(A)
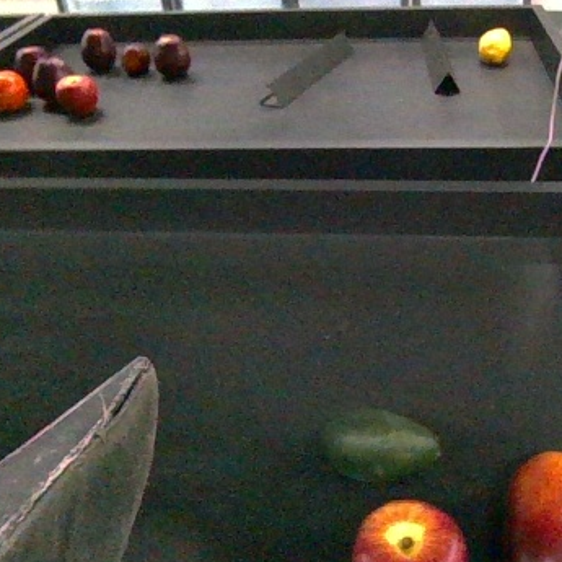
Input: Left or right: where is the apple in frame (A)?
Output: right
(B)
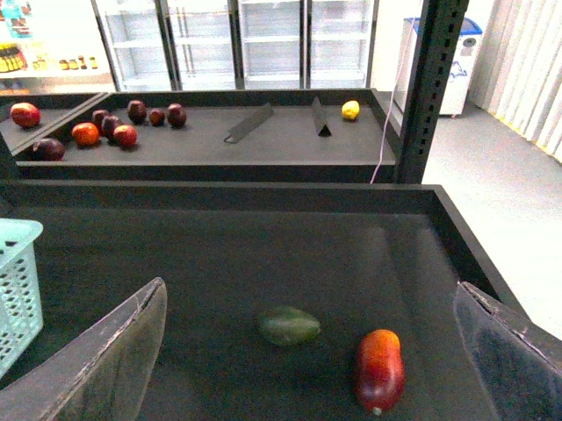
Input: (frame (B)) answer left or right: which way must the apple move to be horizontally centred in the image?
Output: right
